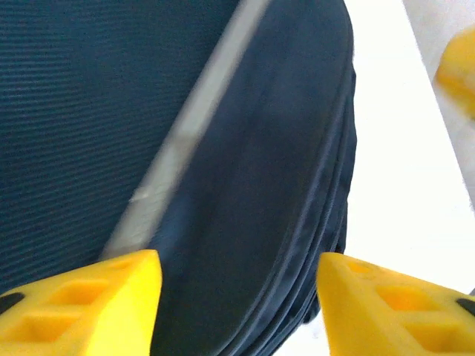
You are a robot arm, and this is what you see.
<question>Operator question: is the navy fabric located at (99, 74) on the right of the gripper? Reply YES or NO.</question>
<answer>NO</answer>
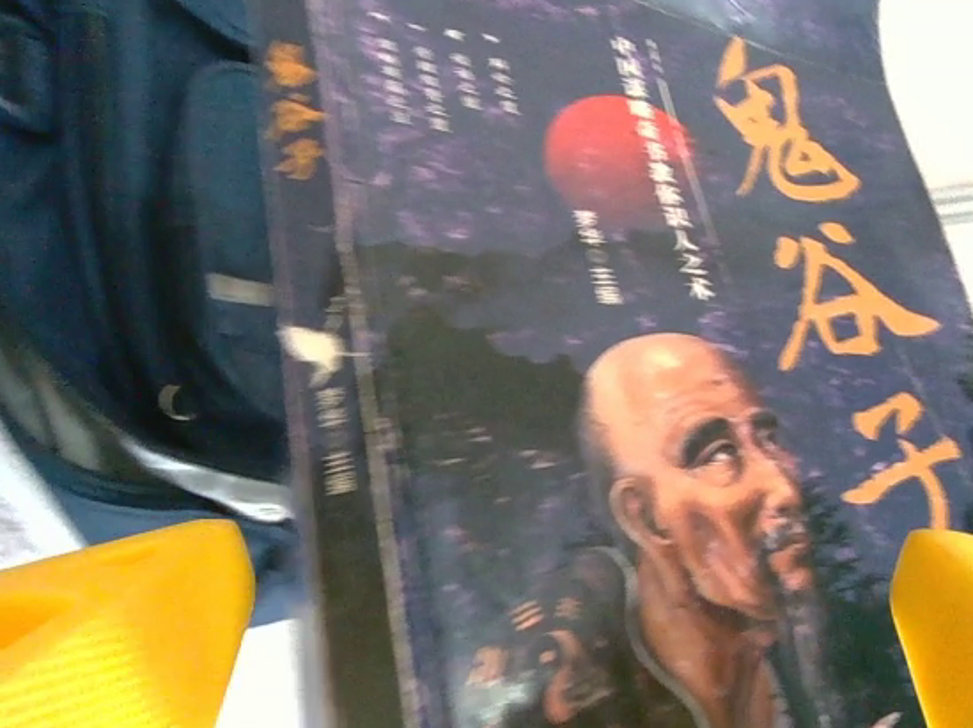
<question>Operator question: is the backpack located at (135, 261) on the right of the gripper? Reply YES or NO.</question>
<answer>NO</answer>
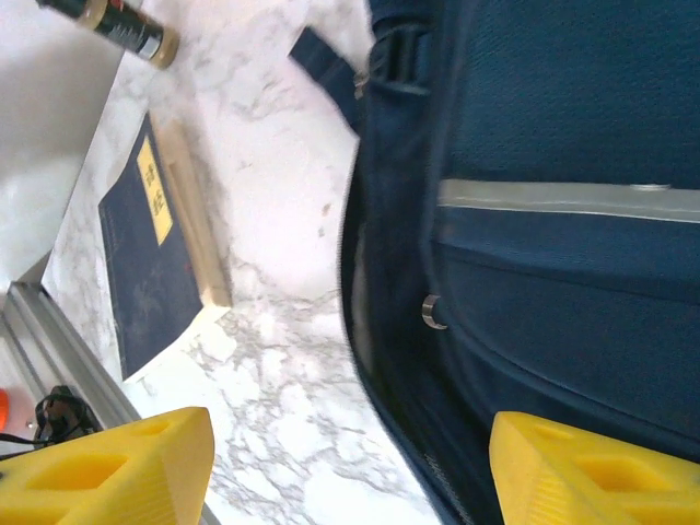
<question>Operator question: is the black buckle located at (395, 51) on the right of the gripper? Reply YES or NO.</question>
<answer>YES</answer>
